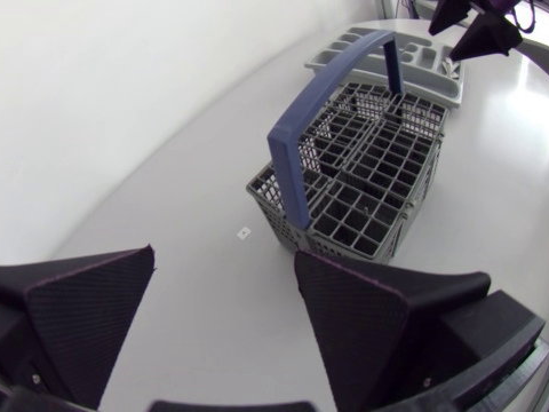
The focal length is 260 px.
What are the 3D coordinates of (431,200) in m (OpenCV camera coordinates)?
(0.222, -0.003, 0.316)

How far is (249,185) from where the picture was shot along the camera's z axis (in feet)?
0.850

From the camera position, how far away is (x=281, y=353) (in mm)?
262

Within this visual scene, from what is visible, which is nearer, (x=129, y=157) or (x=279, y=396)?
(x=279, y=396)

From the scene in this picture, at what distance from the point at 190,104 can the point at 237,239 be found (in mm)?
440

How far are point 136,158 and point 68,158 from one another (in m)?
0.181

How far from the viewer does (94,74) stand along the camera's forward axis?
16.17 inches

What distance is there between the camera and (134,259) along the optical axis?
8.2 cm

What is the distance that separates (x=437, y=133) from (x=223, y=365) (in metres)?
0.350

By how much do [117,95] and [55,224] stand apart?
361mm

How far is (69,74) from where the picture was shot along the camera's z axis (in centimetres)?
36.7

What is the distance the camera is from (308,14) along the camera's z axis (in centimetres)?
77.7

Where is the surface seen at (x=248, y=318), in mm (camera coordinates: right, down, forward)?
(-28, 140, 299)

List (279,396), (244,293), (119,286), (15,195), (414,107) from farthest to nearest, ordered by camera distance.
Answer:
(15,195), (244,293), (414,107), (279,396), (119,286)

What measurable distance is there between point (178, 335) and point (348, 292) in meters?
0.316

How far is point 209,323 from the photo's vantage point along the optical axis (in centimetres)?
30.6

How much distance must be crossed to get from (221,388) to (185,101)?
63.9cm

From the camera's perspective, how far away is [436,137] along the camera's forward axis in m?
0.223

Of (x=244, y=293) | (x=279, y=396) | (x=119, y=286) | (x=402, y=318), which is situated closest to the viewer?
(x=402, y=318)

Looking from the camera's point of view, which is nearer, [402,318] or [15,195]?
[402,318]

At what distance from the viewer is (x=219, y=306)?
31.8 cm

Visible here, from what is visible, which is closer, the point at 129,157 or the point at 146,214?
the point at 146,214

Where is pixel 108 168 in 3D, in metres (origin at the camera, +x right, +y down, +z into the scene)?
(-0.403, -0.087, 0.534)
